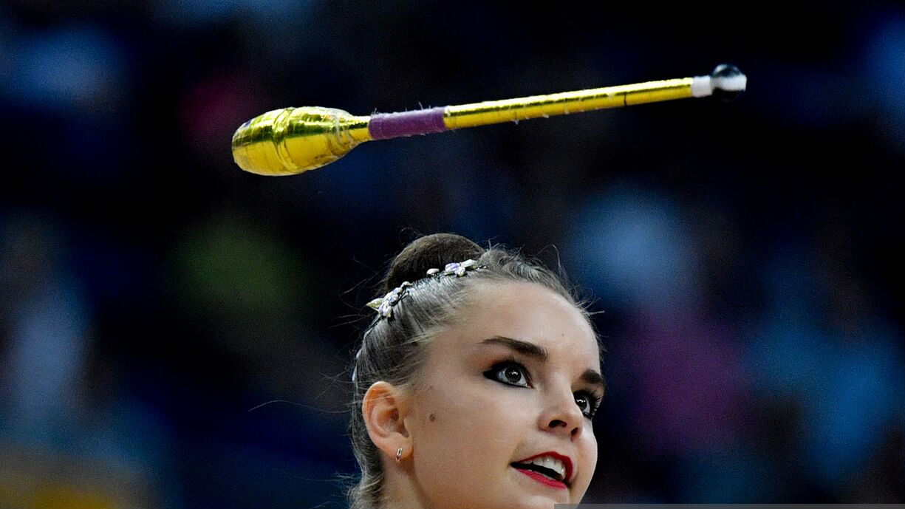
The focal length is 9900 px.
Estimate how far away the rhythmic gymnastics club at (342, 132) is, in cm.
652.8
